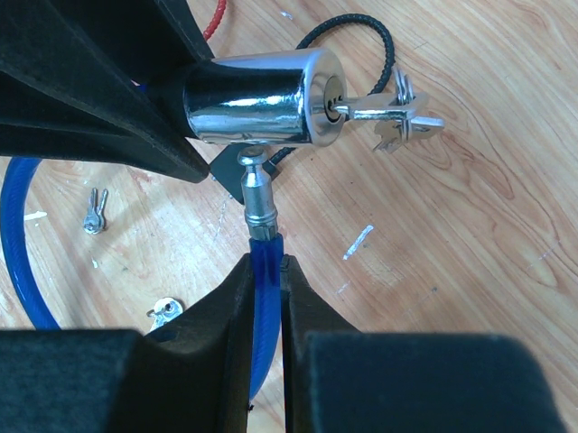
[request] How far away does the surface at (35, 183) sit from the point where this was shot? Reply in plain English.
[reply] Relative to the camera, the surface at (35, 183) sits at a depth of 0.296m.
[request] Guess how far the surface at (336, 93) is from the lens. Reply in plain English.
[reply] Relative to the camera, the surface at (336, 93) sits at a depth of 0.102m.
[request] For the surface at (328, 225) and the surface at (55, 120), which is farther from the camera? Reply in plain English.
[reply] Comparing the surface at (328, 225) with the surface at (55, 120), the object at greater depth is the surface at (328, 225).
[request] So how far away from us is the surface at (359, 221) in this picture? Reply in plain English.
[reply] The distance from the camera to the surface at (359, 221) comes out to 0.236m.
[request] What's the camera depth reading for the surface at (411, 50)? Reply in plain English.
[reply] The estimated depth of the surface at (411, 50) from the camera is 0.235m.
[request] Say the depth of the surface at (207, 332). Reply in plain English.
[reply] From the viewpoint of this photo, the surface at (207, 332) is 0.077m away.
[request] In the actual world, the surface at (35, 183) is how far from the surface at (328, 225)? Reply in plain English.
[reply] Measured point to point, the surface at (35, 183) and the surface at (328, 225) are 0.229m apart.
